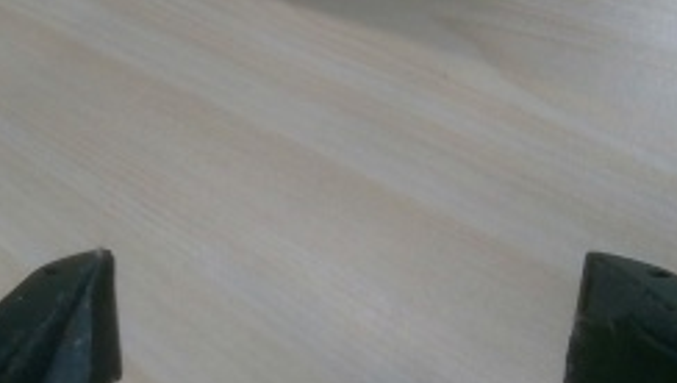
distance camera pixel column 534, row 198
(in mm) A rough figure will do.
166 millimeters
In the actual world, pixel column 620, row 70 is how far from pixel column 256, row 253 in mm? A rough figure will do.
120 millimeters
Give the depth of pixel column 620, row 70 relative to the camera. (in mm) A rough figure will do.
189 millimeters
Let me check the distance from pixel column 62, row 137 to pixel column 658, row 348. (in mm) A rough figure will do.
197 millimeters
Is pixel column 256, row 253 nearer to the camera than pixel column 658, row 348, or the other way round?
pixel column 658, row 348
